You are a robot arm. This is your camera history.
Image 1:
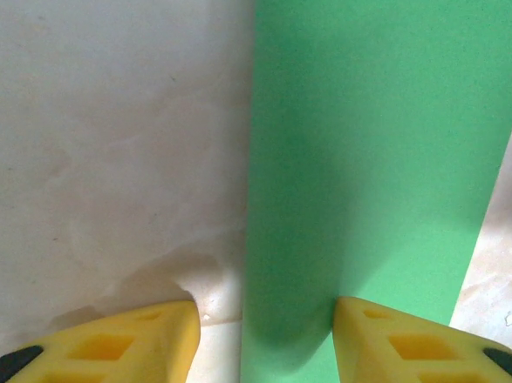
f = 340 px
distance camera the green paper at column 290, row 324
101 millimetres
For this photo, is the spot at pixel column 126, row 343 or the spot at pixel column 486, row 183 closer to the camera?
the spot at pixel column 126, row 343
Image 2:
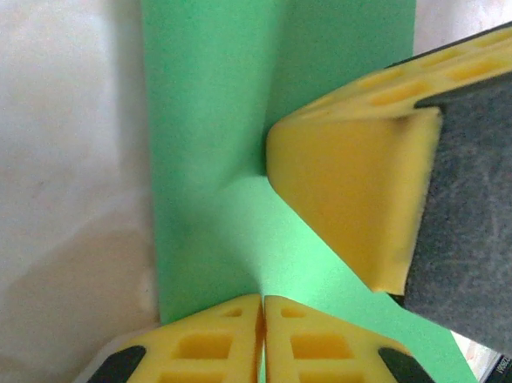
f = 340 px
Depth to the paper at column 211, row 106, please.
67 millimetres
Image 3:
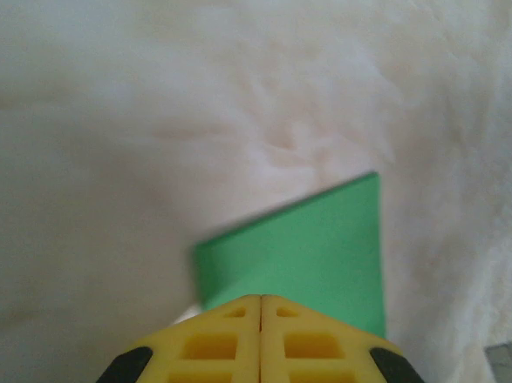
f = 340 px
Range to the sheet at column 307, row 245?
129 millimetres
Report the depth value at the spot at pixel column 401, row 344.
188 millimetres
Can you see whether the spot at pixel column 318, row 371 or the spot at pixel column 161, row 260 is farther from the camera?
the spot at pixel column 161, row 260
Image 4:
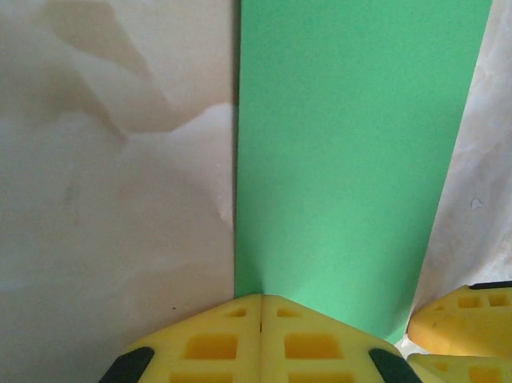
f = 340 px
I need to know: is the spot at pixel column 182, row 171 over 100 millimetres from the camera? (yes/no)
no
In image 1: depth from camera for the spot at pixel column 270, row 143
78 millimetres
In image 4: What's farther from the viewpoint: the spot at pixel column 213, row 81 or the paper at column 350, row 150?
the paper at column 350, row 150
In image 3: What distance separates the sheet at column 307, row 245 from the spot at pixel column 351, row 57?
77 millimetres
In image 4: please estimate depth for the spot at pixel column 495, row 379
121 millimetres
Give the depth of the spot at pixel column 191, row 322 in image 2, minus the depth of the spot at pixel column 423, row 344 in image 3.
-132 millimetres
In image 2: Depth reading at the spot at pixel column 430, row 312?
57 millimetres
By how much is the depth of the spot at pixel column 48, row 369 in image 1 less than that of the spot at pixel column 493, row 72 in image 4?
68 millimetres
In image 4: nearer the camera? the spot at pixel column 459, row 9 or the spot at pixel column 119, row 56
the spot at pixel column 119, row 56
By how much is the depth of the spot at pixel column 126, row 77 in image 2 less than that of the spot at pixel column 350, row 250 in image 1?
43 millimetres
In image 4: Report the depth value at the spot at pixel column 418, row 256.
146 millimetres
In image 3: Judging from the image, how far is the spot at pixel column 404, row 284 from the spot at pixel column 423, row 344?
53 millimetres
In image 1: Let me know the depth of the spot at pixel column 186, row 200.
77 millimetres
